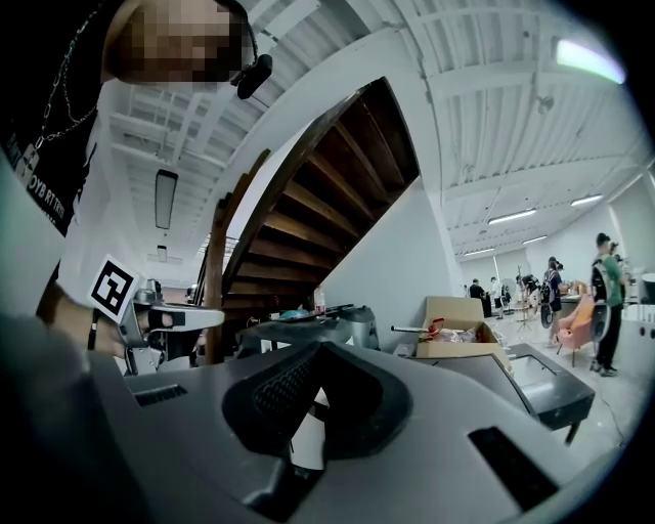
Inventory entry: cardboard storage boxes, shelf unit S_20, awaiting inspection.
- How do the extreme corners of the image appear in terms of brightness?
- Dark, with heavy vignetting
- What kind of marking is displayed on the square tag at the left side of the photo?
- A black-and-white fiducial marker pattern
- Identify whichever of the spot at pixel (250, 190) and the spot at pixel (378, 130) lies farther from the camera.
- Of the spot at pixel (250, 190) and the spot at pixel (378, 130), the one with the larger depth is the spot at pixel (250, 190).
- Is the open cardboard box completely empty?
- No, the open cardboard box contains some items.
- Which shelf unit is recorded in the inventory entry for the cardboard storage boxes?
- The inventory entry records shelf unit S_20.
- Find the distance between the spot at pixel (365, 266) and the spot at pixel (263, 175). Measure in mm. No need to be exact.
- The spot at pixel (365, 266) and the spot at pixel (263, 175) sit about 1450 mm from each other.
